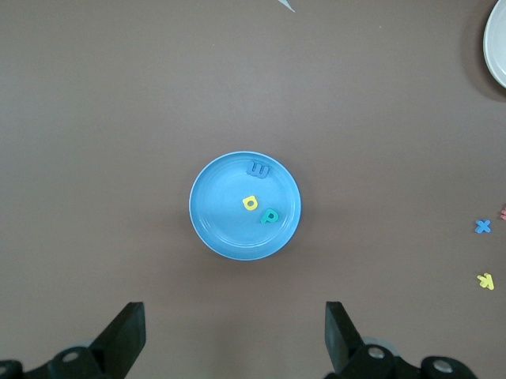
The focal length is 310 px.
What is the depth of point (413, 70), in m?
0.529
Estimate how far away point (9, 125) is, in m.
0.545
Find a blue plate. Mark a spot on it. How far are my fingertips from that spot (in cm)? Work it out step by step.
Where the fingertips would meet: pixel (236, 308), depth ≈ 16.4 cm
Blue plate: pixel (245, 197), depth ≈ 56.1 cm
Forward = object depth − fingertip depth = 56.1 − 16.4 = 39.7 cm
Right of the fingertips ≈ -0.8 cm
Down from the fingertips ≈ -5.5 cm
Distance = √(forward² + right² + down²) = √(39.7² + (-0.8)² + (-5.5)²) = 40.1 cm
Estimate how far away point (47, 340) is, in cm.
61.5
